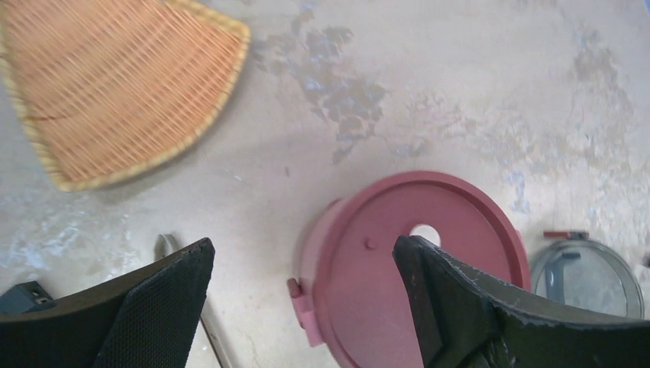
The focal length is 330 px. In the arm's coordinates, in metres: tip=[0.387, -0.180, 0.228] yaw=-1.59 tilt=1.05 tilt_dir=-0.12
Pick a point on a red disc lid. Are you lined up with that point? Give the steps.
Red disc lid: at (421, 201)
Spot straight below the gripper: (284, 246)
Offset right in the image ~ 0.081 m
Offset up in the image ~ 0.029 m
Image right, in the arm's axes = (cos(yaw), sin(yaw)) = (cos(-1.59), sin(-1.59)) = (-0.019, -1.000)
Image up, in the arm's axes = (-sin(yaw), cos(yaw)) = (1.000, -0.019)
Move = offset right * image right + offset up * image up = 0.081 * (-0.019, -1.000) + 0.029 * (1.000, -0.019) = (0.027, -0.082) m
Target = tip + move = (0.387, -0.180) + (0.027, -0.082) = (0.414, -0.262) m
Length of the move = sqrt(0.027**2 + (-0.082)**2) = 0.086 m
Lined up (within 0.02 m)? 0.086 >= 0.02, so no
